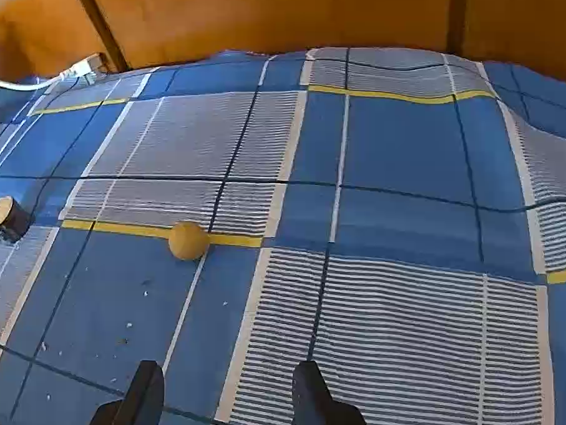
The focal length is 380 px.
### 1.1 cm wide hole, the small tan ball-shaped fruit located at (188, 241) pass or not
nope

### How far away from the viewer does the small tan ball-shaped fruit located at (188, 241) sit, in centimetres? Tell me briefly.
About 22.9 cm from the camera.

